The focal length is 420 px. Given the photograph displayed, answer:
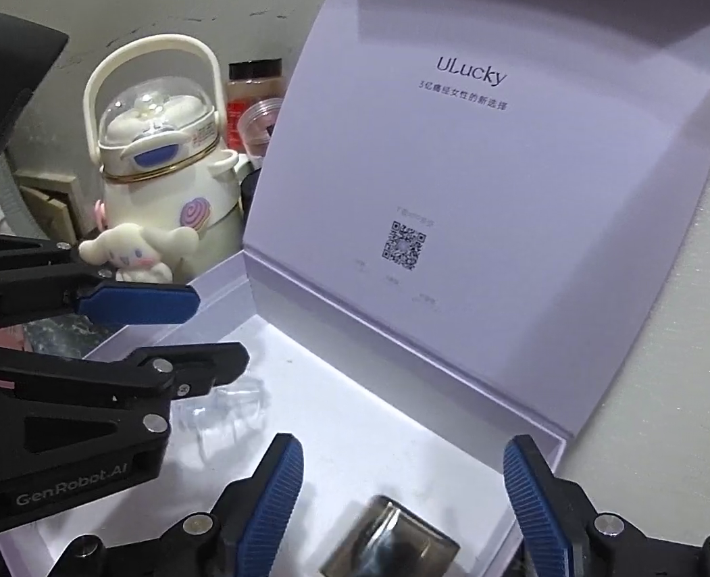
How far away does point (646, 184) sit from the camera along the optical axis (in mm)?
130

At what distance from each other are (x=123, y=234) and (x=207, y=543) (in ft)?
0.69

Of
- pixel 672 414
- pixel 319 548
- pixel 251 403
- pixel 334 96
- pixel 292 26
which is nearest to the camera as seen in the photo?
pixel 672 414

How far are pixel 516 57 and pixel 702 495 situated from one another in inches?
7.24

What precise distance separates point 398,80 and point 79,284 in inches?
6.72

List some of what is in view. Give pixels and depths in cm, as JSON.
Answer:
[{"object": "smoky-grey translucent plastic cap", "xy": [390, 553], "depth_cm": 16.3}]

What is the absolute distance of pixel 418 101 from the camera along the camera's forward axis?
0.18 m

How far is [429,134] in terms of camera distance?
183mm

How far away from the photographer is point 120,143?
206 millimetres

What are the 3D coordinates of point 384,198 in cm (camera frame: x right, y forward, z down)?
(1.4, 20.0, -4.4)

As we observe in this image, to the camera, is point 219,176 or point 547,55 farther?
point 219,176

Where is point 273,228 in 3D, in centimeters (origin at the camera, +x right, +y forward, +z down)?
(-4.9, 24.6, -3.6)

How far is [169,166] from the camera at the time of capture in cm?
22.0

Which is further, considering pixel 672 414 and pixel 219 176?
pixel 219 176

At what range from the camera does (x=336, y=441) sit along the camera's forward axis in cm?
22.1

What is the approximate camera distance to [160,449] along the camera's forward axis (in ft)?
0.32

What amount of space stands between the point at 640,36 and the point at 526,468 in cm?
17.5

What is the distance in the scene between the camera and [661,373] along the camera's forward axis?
4.55 inches
